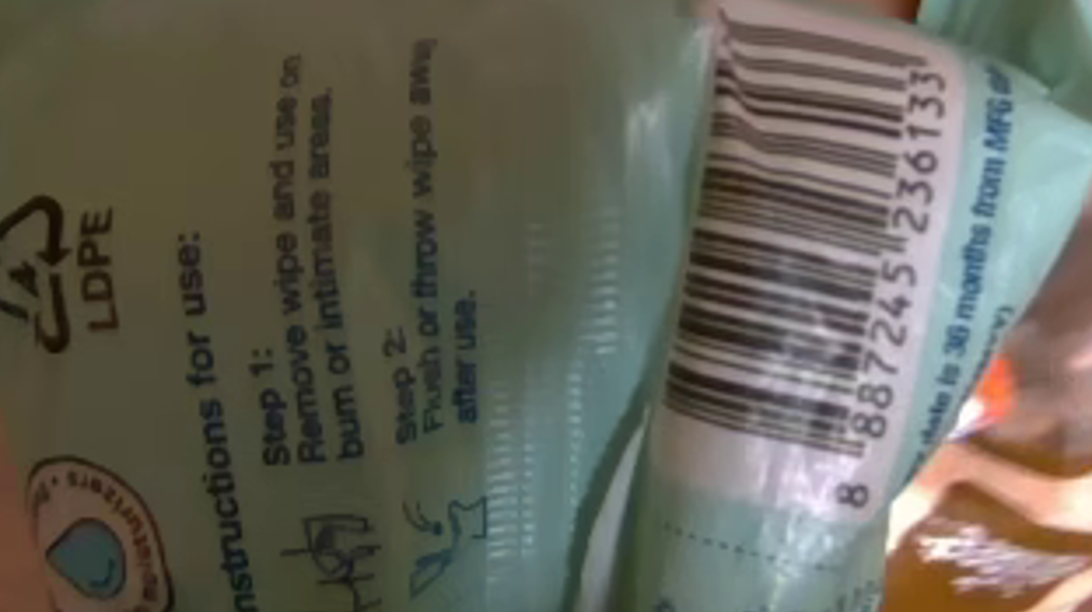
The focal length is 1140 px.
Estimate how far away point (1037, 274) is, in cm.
6.6
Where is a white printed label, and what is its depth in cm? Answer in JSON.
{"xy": [838, 117], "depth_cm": 6.3}
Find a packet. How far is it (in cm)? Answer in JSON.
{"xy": [495, 243], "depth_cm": 6.2}
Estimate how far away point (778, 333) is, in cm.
6.5
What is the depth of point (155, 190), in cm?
6.1
